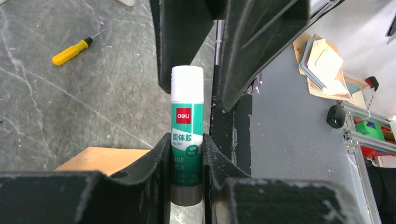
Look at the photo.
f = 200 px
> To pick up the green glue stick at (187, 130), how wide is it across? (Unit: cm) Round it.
2 centimeters.
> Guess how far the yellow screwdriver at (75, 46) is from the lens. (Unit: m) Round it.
0.44 meters.
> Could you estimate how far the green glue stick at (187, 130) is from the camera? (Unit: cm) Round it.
11 centimeters.
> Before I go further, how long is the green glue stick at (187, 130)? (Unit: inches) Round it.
3 inches.
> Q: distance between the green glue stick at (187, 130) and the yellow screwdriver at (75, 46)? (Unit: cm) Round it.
45 centimeters.
